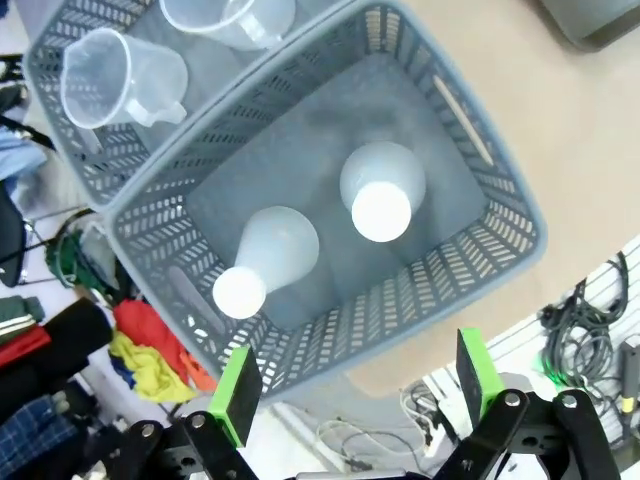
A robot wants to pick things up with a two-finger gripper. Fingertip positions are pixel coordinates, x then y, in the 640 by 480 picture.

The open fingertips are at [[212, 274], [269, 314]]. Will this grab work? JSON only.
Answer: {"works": true}

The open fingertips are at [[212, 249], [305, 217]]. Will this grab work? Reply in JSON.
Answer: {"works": false, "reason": "slips"}

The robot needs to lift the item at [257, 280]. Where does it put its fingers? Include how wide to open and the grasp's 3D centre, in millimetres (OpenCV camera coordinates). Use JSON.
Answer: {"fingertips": [[215, 256], [289, 293]], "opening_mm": 67, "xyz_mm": [-57, 23, 286]}

